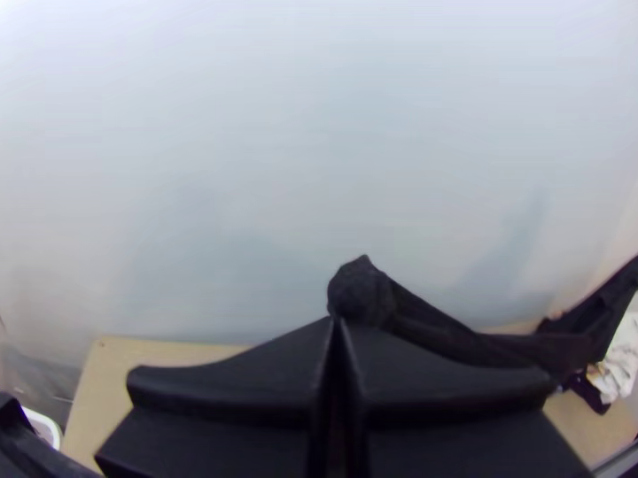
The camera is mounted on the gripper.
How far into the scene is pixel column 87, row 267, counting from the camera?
About 44 centimeters from the camera.
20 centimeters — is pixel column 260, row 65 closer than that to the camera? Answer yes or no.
No
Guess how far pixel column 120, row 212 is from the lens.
Roughly 40 centimeters from the viewpoint.
